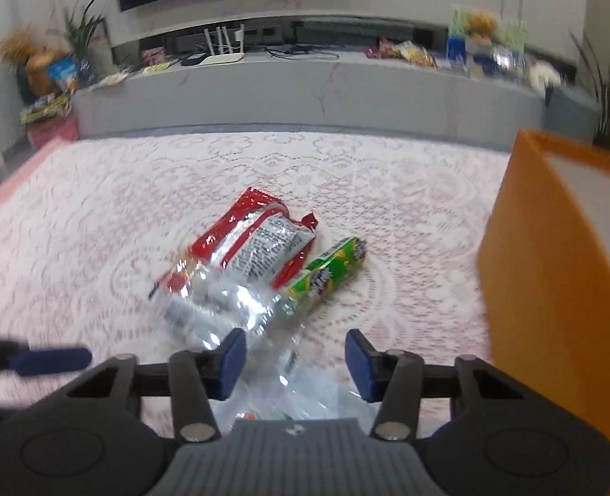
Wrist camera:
The distance from the camera to the green tube at pixel (328, 269) is 8.6 inches.
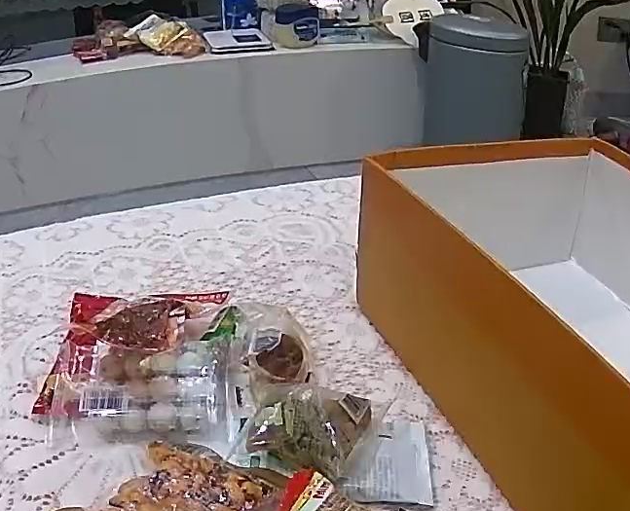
The distance from the camera to the point at (158, 324) is 17.0 inches.
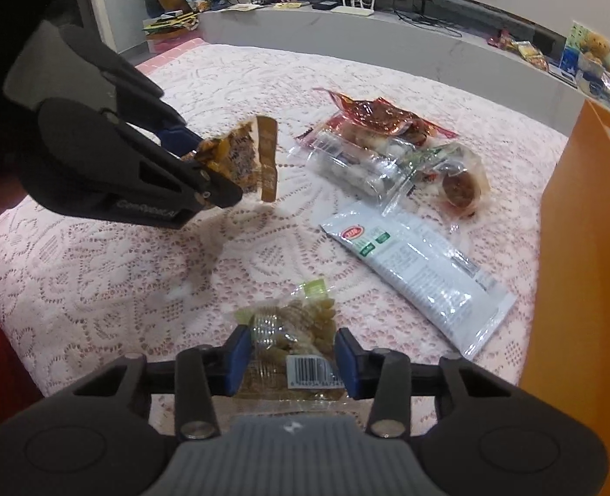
The distance from the camera to the green-labelled snack bag at pixel (294, 335) is 5.7 inches.
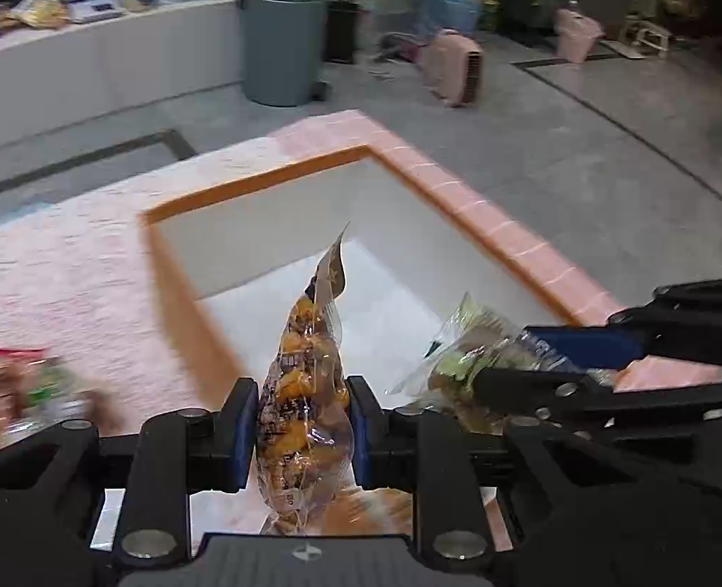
The distance from the camera to the orange box at pixel (180, 280) is 12.4 inches.
